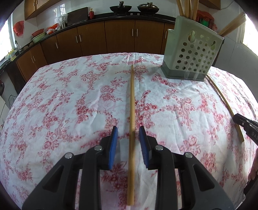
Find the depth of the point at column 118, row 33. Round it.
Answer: Estimated at 101 centimeters.
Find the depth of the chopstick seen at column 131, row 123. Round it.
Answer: Estimated at 14 centimeters.
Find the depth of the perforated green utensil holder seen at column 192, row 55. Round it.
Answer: Estimated at 16 centimeters.
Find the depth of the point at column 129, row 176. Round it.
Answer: Estimated at 9 centimeters.
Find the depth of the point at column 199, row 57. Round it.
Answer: Estimated at 16 centimeters.
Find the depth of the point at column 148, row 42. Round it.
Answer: Estimated at 111 centimeters.
